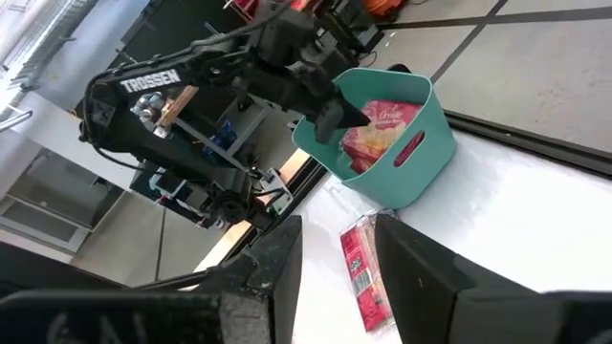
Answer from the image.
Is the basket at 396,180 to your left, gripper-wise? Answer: No
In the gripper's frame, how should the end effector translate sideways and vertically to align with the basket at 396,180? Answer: Right 0.109 meters; down 0.099 meters
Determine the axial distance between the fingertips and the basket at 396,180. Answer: 0.294 meters
